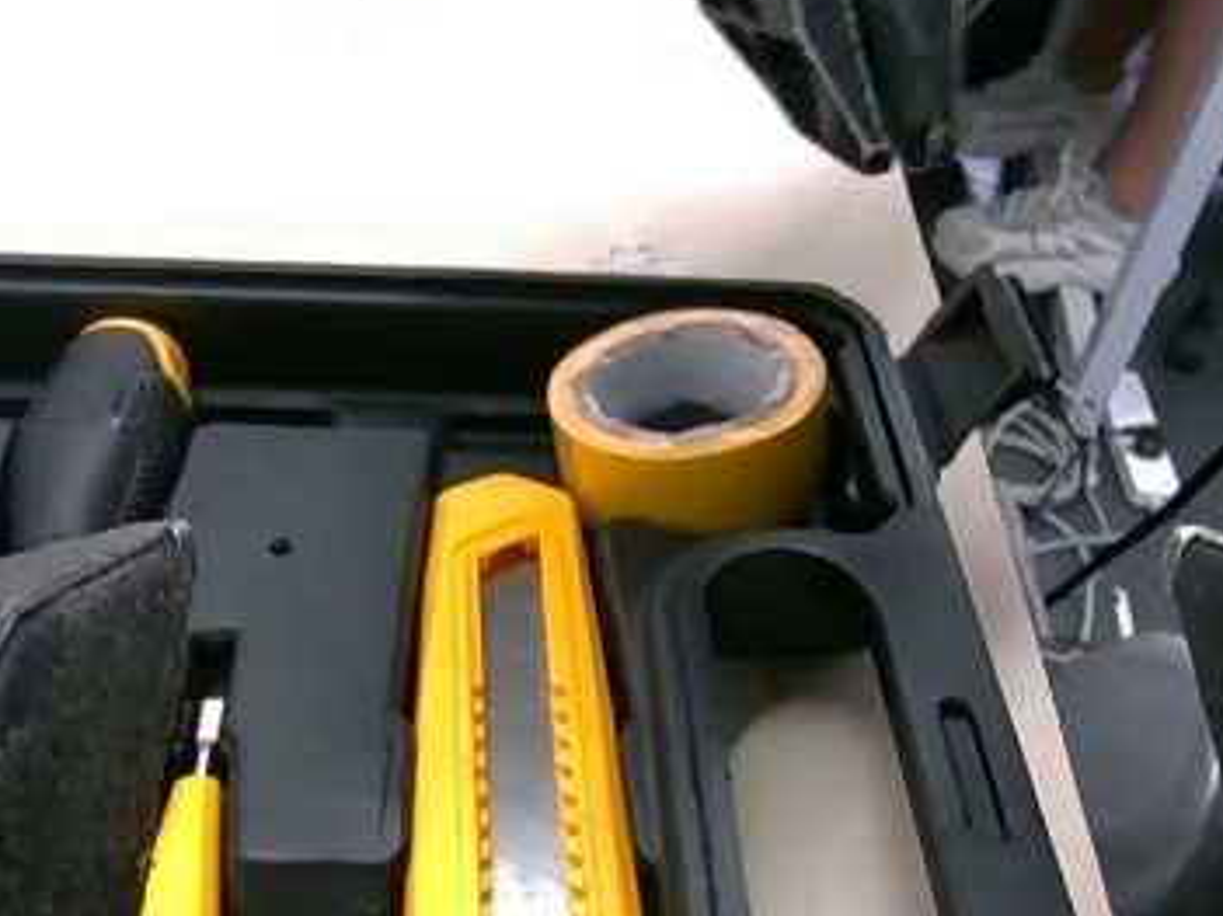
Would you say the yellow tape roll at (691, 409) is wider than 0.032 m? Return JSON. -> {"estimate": true}
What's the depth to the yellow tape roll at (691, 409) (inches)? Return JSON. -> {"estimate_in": 9.1}
